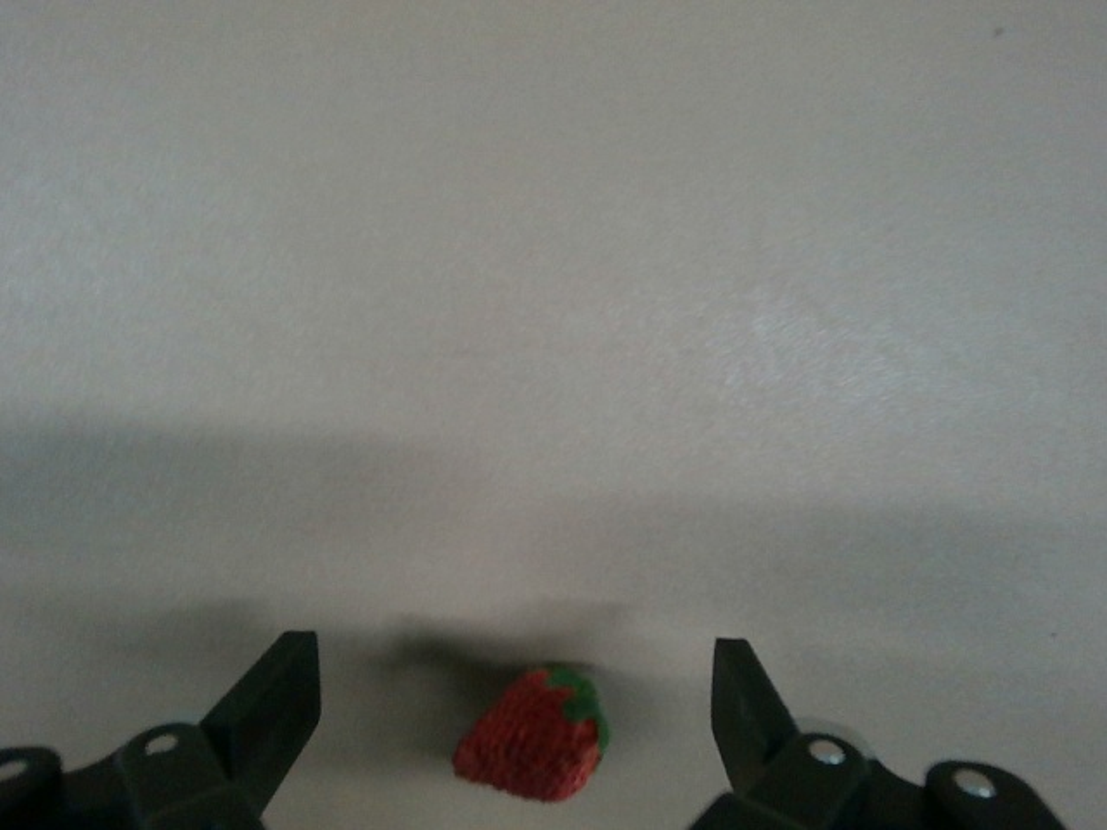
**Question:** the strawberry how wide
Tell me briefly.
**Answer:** Somewhere near 33 millimeters.

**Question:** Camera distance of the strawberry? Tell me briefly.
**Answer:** 162 millimeters or so.

